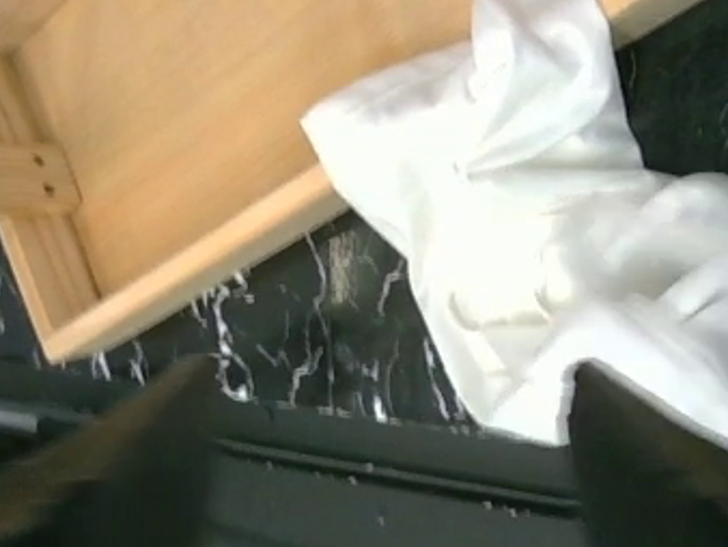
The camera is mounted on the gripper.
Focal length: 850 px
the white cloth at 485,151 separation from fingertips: 22.9 centimeters
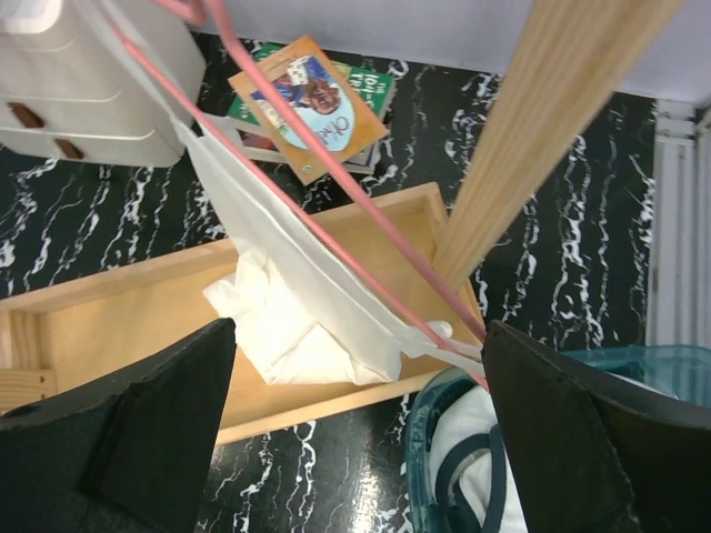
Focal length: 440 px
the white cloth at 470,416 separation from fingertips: 38.1 centimeters
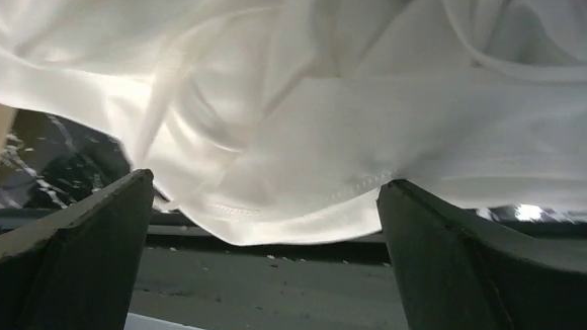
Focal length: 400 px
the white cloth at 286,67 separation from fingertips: 5.0 centimeters
